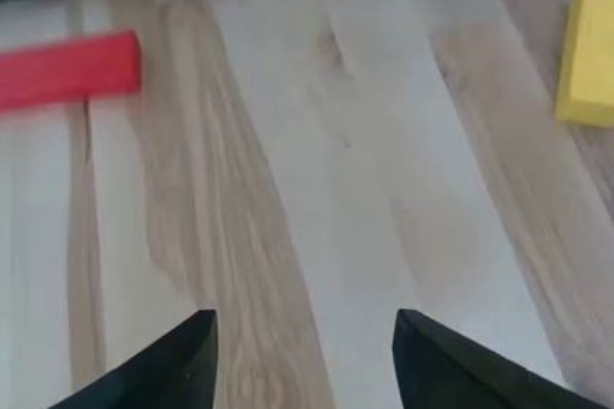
Pulling a string tight with the red bar at x=53, y=69 as the anchor and the yellow bar at x=604, y=50 as the far end, which way does it stretch in the image, right or left? right
If I stand where the camera is, which way do I move my hand to go from the red bar at x=53, y=69 to the yellow bar at x=604, y=50, left or right? right
